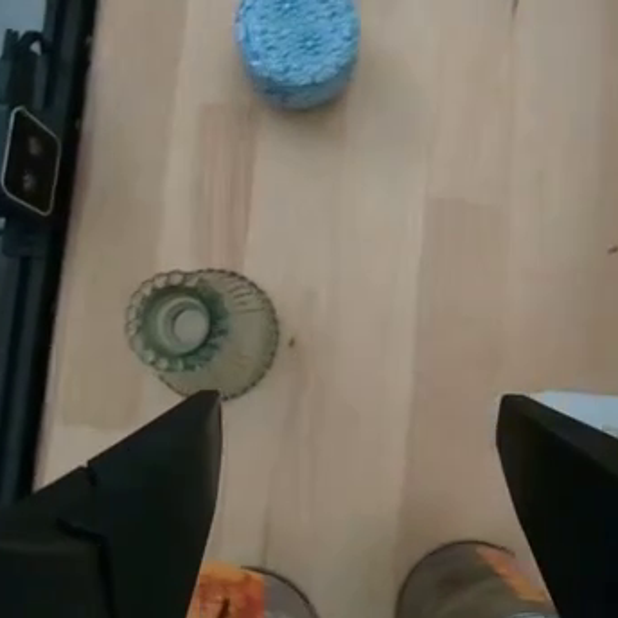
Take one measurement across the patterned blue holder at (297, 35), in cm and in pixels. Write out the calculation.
Real size ≈ 5.6 cm
Edges: (241, 54), (356, 54)
Size in pixels = 356 - 241 = 115 px
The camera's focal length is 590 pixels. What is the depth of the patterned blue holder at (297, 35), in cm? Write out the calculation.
Depth = focal length × real size / size in pixels = 590 × 5.6 / 115 = 28.7 cm
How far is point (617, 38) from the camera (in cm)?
32.5
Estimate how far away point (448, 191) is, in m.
0.315
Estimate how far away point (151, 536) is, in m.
0.072
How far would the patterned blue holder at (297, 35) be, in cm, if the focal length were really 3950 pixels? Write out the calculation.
Depth = focal length × real size / size in pixels = 3950 × 5.6 / 115 = 192.3 cm
